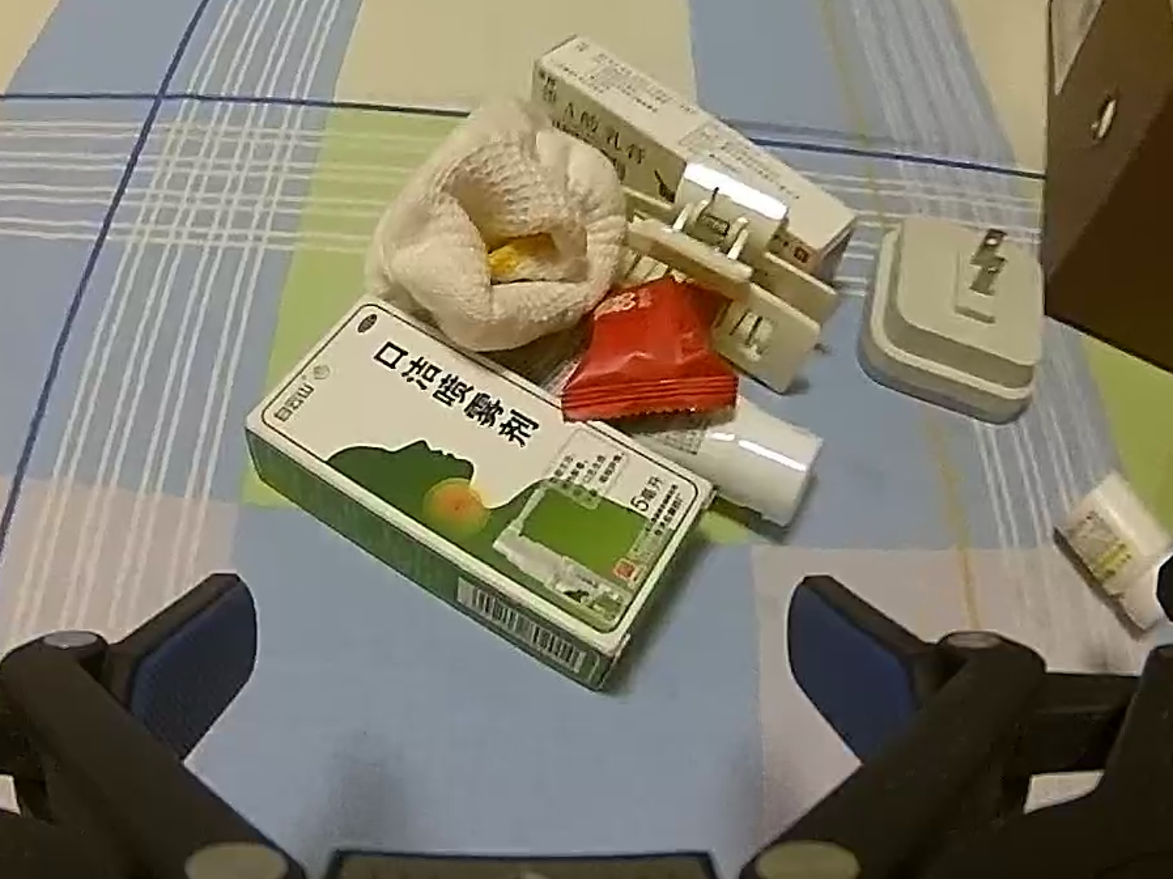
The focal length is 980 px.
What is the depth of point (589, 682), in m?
0.24
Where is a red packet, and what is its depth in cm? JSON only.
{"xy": [649, 355], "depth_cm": 26.3}
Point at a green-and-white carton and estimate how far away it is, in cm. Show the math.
Position in the image: (547, 526)
Edge pixels: (285, 378), (657, 590)
Size in pixels = sqrt((657 - 285)^2 + (590 - 378)^2) = 428 px
Actual size ≈ 11.3 cm
Distance = focal length * actual size / size in pixels = 980 * 11.3 / 428 = 25.9 cm
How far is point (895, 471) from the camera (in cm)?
29.4
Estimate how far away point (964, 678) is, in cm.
9.0
